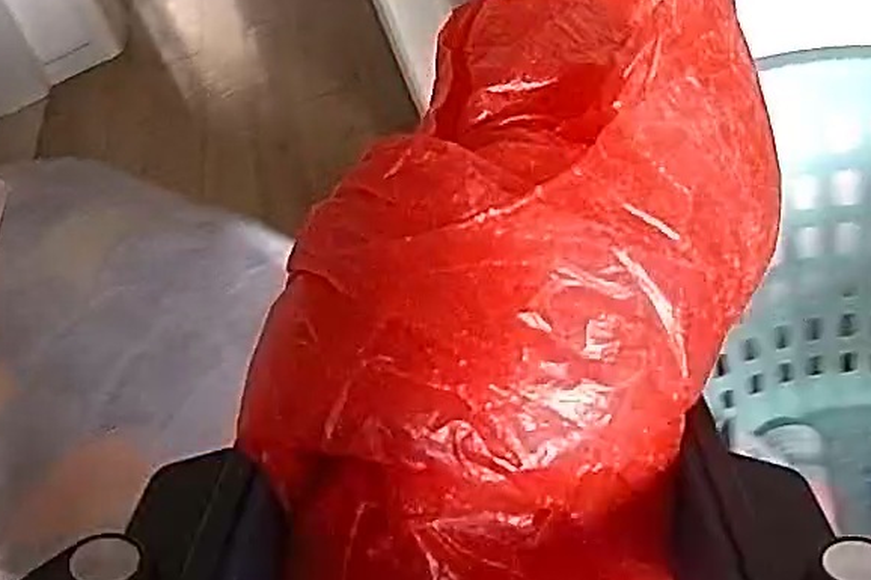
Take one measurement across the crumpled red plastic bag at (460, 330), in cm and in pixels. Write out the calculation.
Real span ≈ 4.6 cm
Opposite edges: (281, 289), (704, 386)
Span in pixels = sqrt((704 - 281)^2 + (386 - 289)^2) = 434 px
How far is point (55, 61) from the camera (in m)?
2.404
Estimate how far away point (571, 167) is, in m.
0.094
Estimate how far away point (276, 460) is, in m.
0.092
